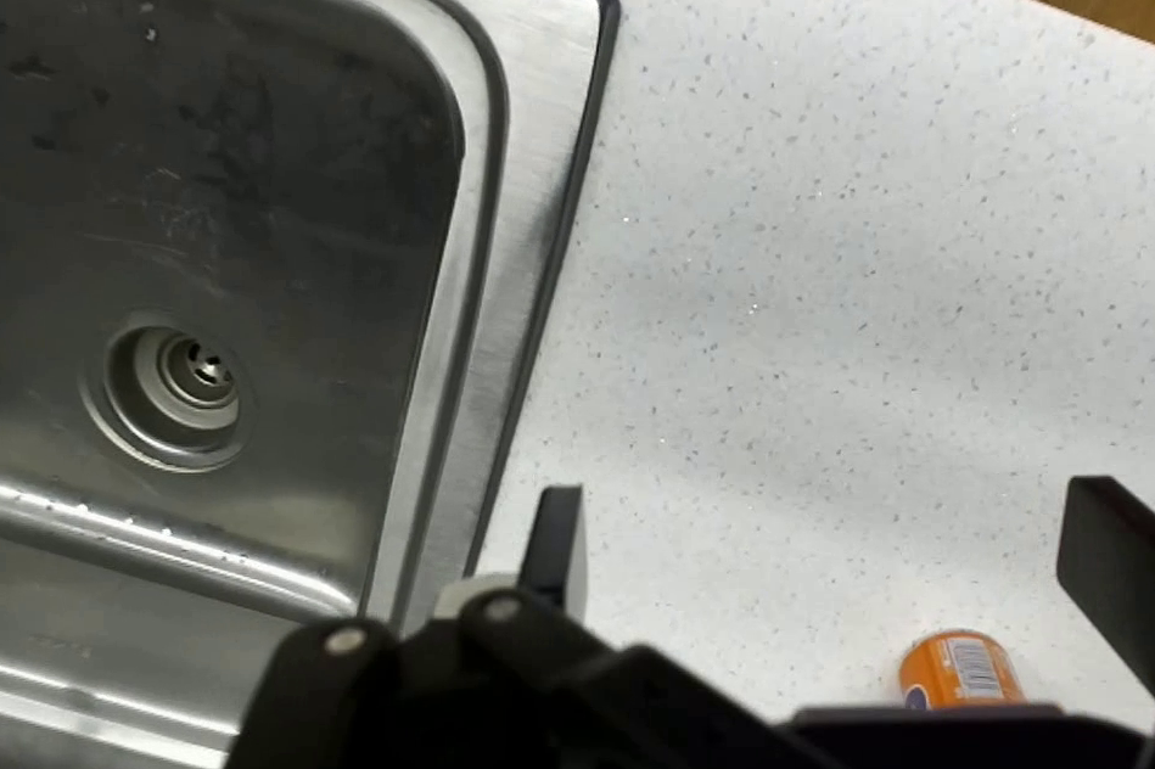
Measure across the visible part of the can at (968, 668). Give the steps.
True size ≈ 5.7 cm
Edge pixels: (897, 672), (1010, 666)
Size in the image = sqrt((1010 - 897)^2 + (672 - 666)^2) = 113 px
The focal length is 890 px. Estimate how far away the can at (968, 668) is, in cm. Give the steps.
Distance = focal length * true size / size in the image = 890 * 5.7 / 113 = 44.9 cm
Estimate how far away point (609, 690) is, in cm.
9.3
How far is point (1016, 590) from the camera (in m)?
0.455
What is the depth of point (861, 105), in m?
0.358
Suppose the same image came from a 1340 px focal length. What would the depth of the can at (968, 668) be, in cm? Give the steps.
Distance = focal length * true size / size in the image = 1340 * 5.7 / 113 = 67.6 cm
